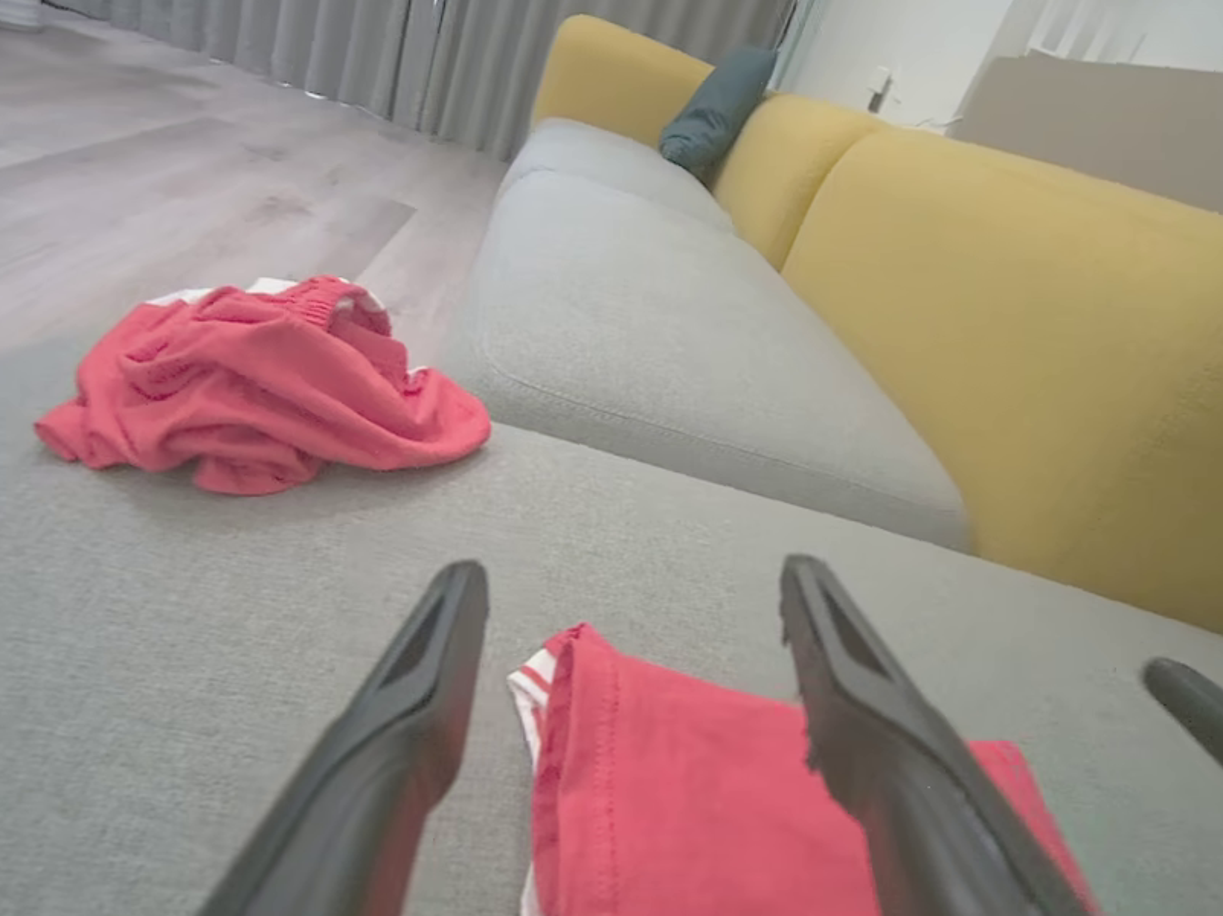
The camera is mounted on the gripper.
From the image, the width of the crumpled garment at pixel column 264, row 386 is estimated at 9.0 centimeters.
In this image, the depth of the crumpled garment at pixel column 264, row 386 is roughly 31.1 centimeters.
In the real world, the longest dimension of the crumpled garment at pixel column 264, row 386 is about 18.0 centimeters.
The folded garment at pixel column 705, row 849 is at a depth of 21.8 centimeters.
